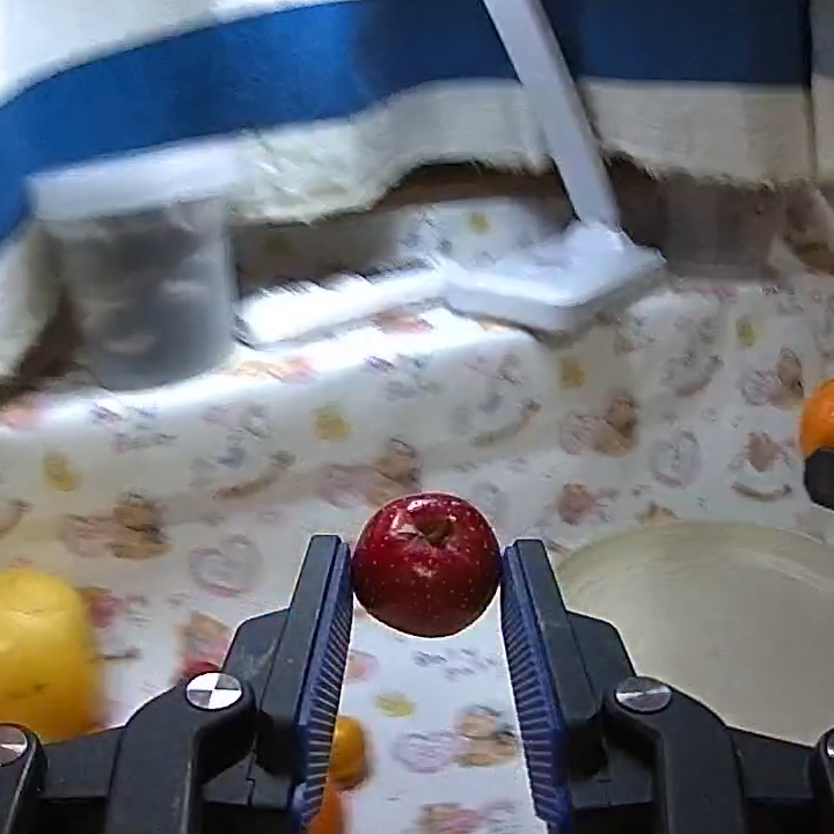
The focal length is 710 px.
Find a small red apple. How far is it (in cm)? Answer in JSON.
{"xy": [425, 565], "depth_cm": 11.3}
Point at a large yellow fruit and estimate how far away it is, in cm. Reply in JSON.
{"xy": [20, 652], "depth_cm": 24.1}
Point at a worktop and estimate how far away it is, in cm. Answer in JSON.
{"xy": [458, 389], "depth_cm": 35.7}
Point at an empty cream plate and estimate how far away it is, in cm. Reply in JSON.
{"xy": [736, 633], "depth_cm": 31.6}
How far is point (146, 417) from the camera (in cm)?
30.7
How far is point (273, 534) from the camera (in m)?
0.344
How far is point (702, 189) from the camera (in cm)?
41.5
